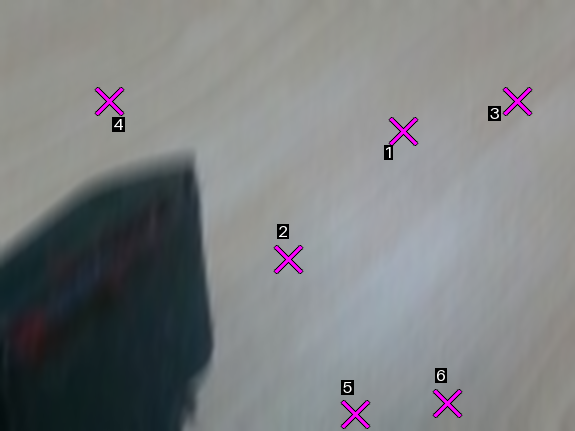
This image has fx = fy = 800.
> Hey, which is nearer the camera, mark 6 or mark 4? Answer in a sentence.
It looks like mark 6 is nearer.
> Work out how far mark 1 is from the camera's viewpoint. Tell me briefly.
Roughly 169mm.
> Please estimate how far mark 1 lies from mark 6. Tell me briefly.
About 64mm.
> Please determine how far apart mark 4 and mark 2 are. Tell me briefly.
roughly 59mm
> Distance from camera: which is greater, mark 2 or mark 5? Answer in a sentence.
Mark 2 is the farther one.
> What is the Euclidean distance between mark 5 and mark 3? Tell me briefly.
Looks like 82mm.
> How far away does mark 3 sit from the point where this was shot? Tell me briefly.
172mm, roughly.
